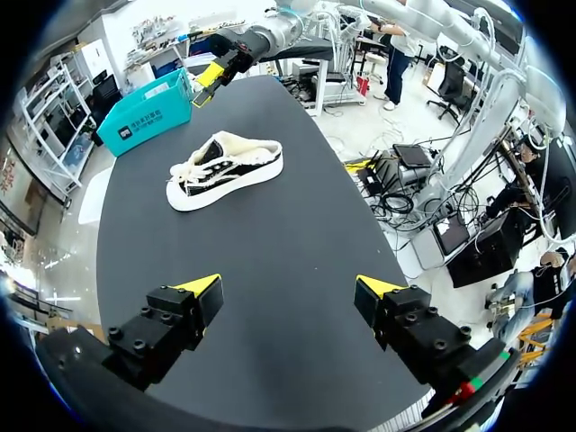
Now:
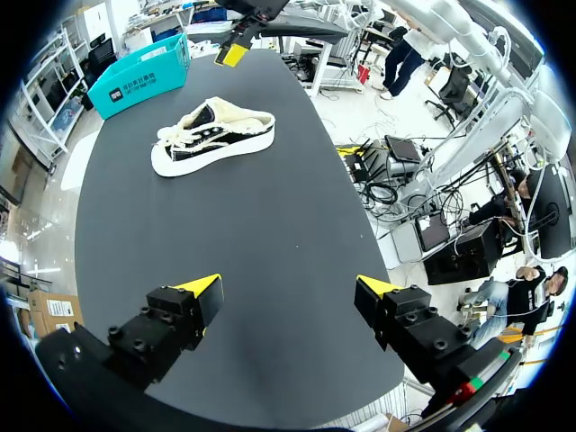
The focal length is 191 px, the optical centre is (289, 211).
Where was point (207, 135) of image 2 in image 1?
[218, 169]
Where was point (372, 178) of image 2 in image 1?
[386, 190]
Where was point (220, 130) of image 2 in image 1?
[230, 163]
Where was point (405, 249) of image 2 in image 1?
[427, 256]
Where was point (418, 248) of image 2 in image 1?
[440, 253]
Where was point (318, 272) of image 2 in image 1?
[338, 291]
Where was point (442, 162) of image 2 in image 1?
[452, 161]
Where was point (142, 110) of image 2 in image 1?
[153, 146]
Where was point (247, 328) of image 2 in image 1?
[272, 351]
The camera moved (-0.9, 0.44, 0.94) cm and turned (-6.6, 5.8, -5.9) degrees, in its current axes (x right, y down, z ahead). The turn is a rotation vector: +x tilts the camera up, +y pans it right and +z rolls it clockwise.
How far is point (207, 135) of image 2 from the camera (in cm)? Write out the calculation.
Same point in image 1: (218, 169)
Lens distortion: too large to triangulate
Depth by eye: about 28.1 cm
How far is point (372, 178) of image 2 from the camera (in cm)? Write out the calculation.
Same point in image 1: (386, 190)
Lens distortion: too large to triangulate
Depth by eye: about 116.2 cm
